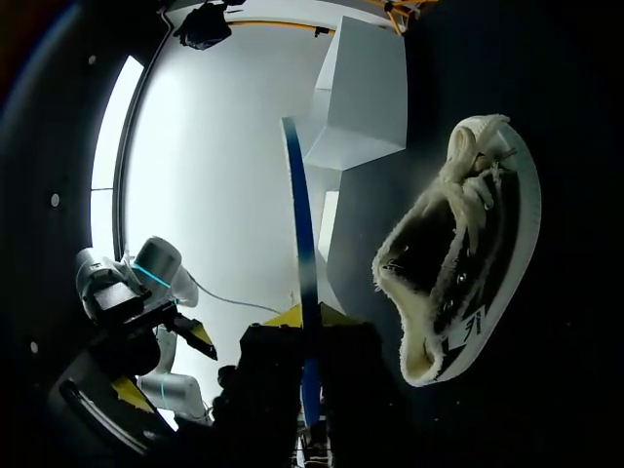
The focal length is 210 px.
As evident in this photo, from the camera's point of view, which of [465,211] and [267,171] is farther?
[267,171]

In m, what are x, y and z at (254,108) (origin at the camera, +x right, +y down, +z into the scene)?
(-0.438, -0.927, 1.296)

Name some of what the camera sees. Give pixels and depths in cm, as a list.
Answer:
- shoe [468,253]: 9.7 cm

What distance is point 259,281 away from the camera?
1589 mm

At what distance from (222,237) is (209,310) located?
0.690 m

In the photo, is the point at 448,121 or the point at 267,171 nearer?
the point at 448,121

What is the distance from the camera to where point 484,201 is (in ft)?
0.315

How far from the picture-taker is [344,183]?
2.101 ft

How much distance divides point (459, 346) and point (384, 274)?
91 mm

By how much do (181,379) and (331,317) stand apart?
573mm

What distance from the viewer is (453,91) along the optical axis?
17.3cm

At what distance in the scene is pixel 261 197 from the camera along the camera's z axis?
146.3 centimetres

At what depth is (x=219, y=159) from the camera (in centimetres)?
134.5

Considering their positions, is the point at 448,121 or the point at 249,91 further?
the point at 249,91

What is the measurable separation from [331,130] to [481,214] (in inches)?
9.96

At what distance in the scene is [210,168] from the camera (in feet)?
4.415

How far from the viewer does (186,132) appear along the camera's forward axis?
124.7 centimetres

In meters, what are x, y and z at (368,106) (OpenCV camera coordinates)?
(0.089, -0.204, 0.280)
